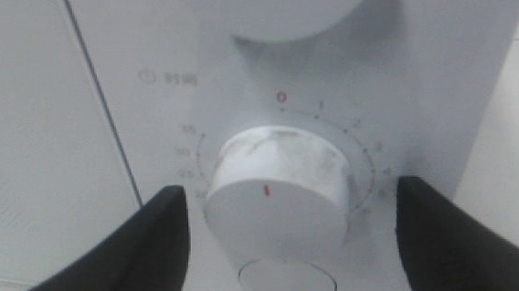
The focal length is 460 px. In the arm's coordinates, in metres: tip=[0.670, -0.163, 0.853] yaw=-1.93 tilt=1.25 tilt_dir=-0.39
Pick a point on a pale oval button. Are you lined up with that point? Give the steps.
Pale oval button: pixel (288, 283)
Going straight down, the gripper lands at: (289, 211)
Error right in the image ≈ 0.005 m
Error up in the image ≈ 0.009 m (as if seen from straight overhead; perspective puts the point's pixel below the landing spot)
Image right, in the arm's axes = (cos(yaw), sin(yaw)) = (cos(-1.93), sin(-1.93)) = (-0.352, -0.936)
Image up, in the arm's axes = (-sin(yaw), cos(yaw)) = (0.936, -0.352)
Move = error right × image right + error up × image up = 0.005 × (-0.352, -0.936) + 0.009 × (0.936, -0.352) = (0.007, -0.008) m
Goal = tip + move = (0.670, -0.163) + (0.007, -0.008) = (0.677, -0.171) m
Length of the move = √(0.007² + (-0.008)²) = 0.011 m
Lined up (within 0.02 m)? 0.011 < 0.02, so yes
